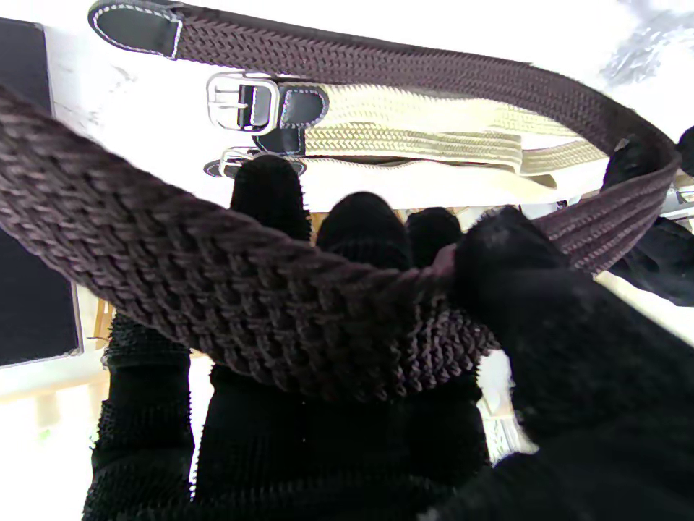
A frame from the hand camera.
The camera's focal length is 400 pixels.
Tell me the distance from the viewpoint to point column 693, row 299.
257 mm.
Range to point column 249, row 308?
82 mm.
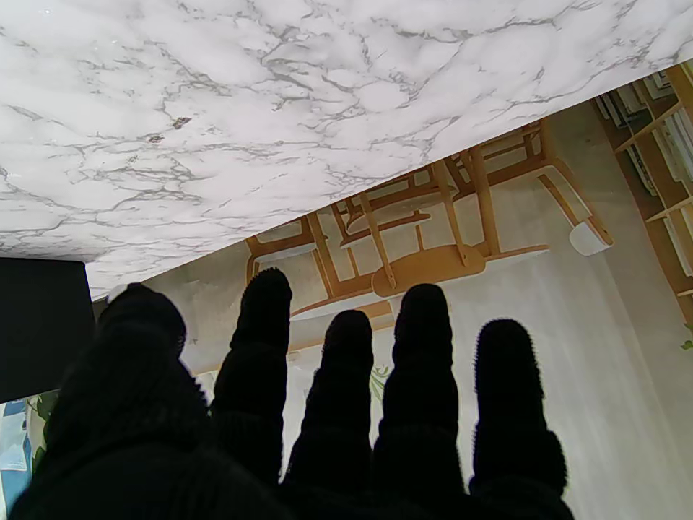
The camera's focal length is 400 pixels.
Tell me the distance from the viewpoint to point column 663, row 243.
583 mm.
Range to point column 353, row 90?
271 mm.
